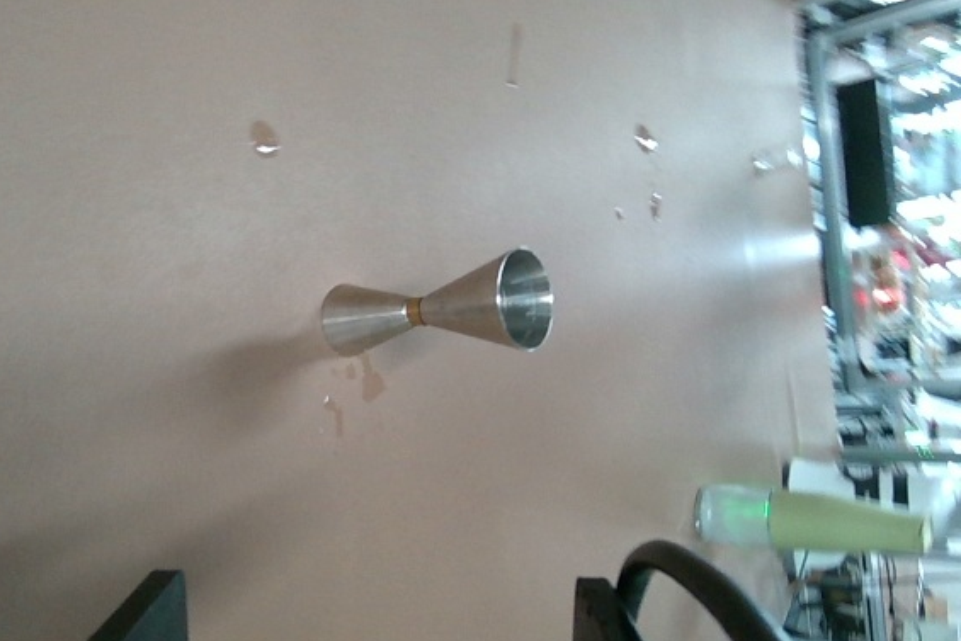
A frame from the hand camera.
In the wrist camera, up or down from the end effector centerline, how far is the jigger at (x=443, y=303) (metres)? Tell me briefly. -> Shift 0.075 metres up to line up.
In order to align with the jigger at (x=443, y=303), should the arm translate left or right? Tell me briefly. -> My answer: right.
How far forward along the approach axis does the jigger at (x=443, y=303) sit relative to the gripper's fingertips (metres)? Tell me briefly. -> Close to 0.163 metres.
